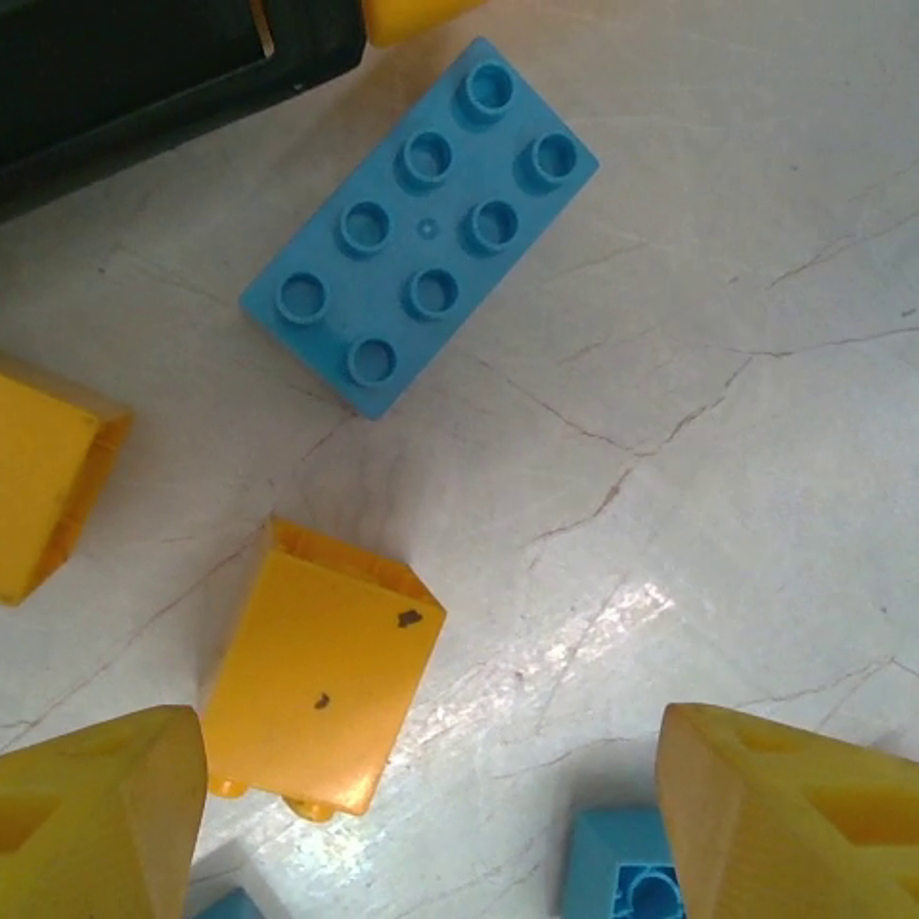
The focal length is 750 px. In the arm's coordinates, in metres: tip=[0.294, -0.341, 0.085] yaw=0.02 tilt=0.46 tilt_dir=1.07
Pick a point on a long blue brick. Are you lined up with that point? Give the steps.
Long blue brick: at (420, 228)
Spot straight below the gripper: (380, 663)
Error right in the image: about 0.010 m
Error up in the image: about 0.073 m
Image right, in the arm's axes = (cos(yaw), sin(yaw)) = (cos(0.02), sin(0.02)) = (1.000, 0.020)
Image up, in the arm's axes = (-sin(yaw), cos(yaw)) = (-0.020, 1.000)
Move = error right * image right + error up * image up = 0.010 * (1.000, 0.020) + 0.073 * (-0.020, 1.000) = (0.009, 0.073) m
Goal = tip + move = (0.294, -0.341) + (0.009, 0.073) = (0.303, -0.268) m
Length of the move = sqrt(0.009^2 + 0.073^2) = 0.074 m
Lined up (within 0.02 m)? 0.074 >= 0.02, so no
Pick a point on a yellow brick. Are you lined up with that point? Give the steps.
Yellow brick: at (324, 671)
Spot straight below the gripper: (380, 663)
Error right in the image: about -0.009 m
Error up in the image: about -0.001 m
Image right, in the arm's axes = (cos(yaw), sin(yaw)) = (cos(0.02), sin(0.02)) = (1.000, 0.020)
Image up, in the arm's axes = (-sin(yaw), cos(yaw)) = (-0.020, 1.000)
Move = error right * image right + error up * image up = -0.009 * (1.000, 0.020) + (-0.001) * (-0.020, 1.000) = (-0.009, -0.001) m
Goal = tip + move = (0.294, -0.341) + (-0.009, -0.001) = (0.285, -0.342) m
Length of the move = sqrt((-0.009)^2 + (-0.001)^2) = 0.009 m
Lined up (within 0.02 m)? 0.009 < 0.02, so yes
